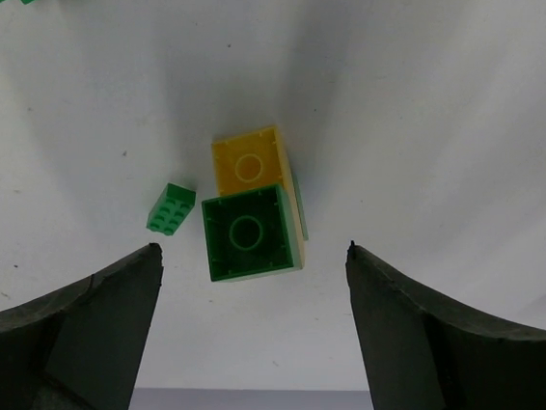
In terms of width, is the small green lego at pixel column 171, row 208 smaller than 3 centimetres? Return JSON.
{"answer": true}
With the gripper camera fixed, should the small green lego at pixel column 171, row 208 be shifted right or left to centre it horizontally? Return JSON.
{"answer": "right"}
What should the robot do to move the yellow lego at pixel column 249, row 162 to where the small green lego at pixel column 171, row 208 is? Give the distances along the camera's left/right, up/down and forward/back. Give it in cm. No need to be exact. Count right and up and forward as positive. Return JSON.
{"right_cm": -4, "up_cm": -2, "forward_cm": 3}
